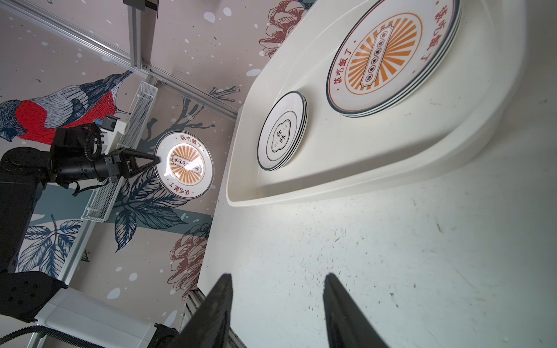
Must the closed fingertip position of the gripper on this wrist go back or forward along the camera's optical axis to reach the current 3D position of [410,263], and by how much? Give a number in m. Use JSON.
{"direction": "forward", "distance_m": 0.105}

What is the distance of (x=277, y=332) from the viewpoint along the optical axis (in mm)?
324

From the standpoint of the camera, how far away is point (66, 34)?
0.65m

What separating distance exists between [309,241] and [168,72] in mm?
841

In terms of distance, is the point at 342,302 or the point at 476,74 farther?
the point at 476,74

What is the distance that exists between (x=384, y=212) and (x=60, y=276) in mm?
842

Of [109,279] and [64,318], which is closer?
[64,318]

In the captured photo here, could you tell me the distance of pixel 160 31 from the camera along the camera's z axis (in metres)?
0.63

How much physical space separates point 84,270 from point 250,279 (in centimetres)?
56.6

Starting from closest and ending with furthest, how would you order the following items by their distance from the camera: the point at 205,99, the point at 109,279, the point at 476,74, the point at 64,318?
the point at 476,74, the point at 64,318, the point at 109,279, the point at 205,99

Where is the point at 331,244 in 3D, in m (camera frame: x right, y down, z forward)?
(0.078, 0.099, 0.284)

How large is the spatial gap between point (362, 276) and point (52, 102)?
95.9 cm

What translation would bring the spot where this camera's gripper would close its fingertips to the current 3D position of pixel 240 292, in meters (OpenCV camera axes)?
(-0.084, 0.211, 0.356)

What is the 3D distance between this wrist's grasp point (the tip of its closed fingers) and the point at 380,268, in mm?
180

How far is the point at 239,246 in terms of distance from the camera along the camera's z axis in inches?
20.36

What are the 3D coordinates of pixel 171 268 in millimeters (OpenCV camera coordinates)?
(-394, 340, 727)

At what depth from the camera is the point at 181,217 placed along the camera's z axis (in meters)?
0.77

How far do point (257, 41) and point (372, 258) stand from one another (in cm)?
62.8

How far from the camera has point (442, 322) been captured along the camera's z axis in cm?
16.9

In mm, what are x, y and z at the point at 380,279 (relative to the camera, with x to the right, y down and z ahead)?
(115, 113, 217)

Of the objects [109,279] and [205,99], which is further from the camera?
[205,99]

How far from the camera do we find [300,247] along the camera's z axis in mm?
334

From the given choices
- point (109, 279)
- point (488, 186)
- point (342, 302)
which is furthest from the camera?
point (109, 279)

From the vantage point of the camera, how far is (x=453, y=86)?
0.21 m

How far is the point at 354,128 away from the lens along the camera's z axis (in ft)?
1.01

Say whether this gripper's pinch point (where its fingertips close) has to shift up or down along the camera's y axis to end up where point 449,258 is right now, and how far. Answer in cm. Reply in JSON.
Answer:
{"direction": "down", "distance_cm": 2.4}

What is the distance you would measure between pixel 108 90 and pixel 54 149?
353mm
